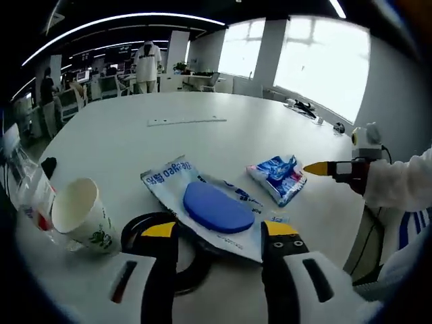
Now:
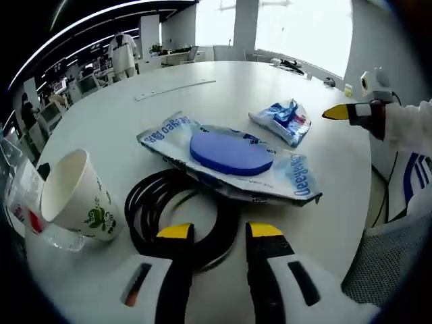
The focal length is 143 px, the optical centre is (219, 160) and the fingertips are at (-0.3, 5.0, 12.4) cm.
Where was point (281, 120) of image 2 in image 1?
[274, 179]
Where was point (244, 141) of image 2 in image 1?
[235, 196]
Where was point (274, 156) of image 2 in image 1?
[257, 216]
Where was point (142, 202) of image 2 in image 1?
[135, 234]
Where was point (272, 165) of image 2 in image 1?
[252, 225]
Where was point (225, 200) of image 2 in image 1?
[202, 250]
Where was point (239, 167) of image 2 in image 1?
[220, 225]
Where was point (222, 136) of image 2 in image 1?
[216, 189]
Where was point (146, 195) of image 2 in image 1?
[140, 229]
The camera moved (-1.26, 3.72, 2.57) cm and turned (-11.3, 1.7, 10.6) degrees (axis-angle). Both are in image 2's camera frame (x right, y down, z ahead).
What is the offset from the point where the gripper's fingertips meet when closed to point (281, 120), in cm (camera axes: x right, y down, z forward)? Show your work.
Match in image 1: (274, 179)
Lens distortion: too large to triangulate
Depth ~ 23.0 cm
Right of the camera ~ 11.0 cm
Down from the camera ~ -7.1 cm
Offset = (right, down, depth) - fingertips = (11.0, -7.1, 23.0) - (-0.3, 5.0, 12.4) = (11.3, -12.1, 10.6) cm
Between the fingers? no
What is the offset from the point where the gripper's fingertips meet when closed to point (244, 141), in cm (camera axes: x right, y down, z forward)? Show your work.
Match in image 1: (235, 196)
Lens distortion: too large to triangulate
Depth ~ 20.9 cm
Right of the camera = (x - centre x) * depth / focal length = (244 - 219) * 20.9 / 143 = 3.7 cm
Down from the camera = (y - centre y) * depth / focal length = (141 - 160) * 20.9 / 143 = -2.8 cm
Offset = (right, down, depth) - fingertips = (3.7, -2.8, 20.9) - (-0.3, 5.0, 12.4) = (4.0, -7.8, 8.5) cm
Between the fingers? no
